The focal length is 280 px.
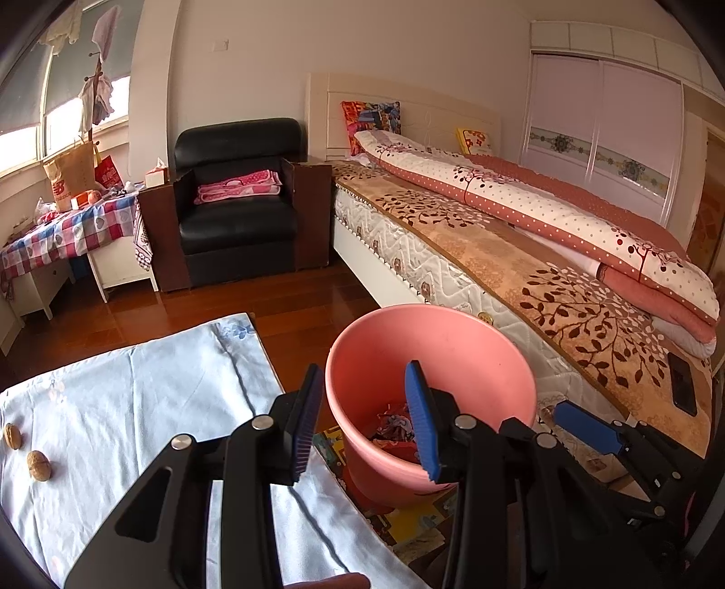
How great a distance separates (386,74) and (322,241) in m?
1.36

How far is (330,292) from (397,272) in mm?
482

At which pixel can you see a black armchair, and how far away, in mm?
[240,218], 1139 mm

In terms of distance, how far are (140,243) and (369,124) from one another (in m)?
1.47

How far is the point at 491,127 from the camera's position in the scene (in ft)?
6.53

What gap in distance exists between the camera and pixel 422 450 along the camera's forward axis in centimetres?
8.4

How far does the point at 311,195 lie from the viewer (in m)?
1.21

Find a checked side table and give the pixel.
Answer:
(68,231)

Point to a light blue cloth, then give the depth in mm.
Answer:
[159, 408], 224 mm

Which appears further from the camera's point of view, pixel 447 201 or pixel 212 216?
pixel 212 216

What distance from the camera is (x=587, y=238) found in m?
0.49

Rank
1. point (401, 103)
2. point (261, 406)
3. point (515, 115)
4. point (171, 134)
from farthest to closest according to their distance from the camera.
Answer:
point (515, 115)
point (401, 103)
point (171, 134)
point (261, 406)

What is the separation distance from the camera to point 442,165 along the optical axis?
0.97 m

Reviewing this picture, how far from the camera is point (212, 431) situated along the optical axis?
0.22m

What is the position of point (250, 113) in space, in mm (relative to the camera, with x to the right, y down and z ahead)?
(-733, -1197, 1402)

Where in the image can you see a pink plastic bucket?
(435, 345)

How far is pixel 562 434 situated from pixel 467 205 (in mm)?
757

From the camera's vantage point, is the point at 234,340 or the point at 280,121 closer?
the point at 234,340

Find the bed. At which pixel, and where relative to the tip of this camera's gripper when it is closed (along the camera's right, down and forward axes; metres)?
(567, 290), offset (0.412, -0.051, 0.325)

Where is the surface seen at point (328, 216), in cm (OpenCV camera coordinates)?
(-17.2, -39.8, 130.1)

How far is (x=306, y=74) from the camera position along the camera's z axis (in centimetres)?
136.6

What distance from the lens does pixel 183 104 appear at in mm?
1162
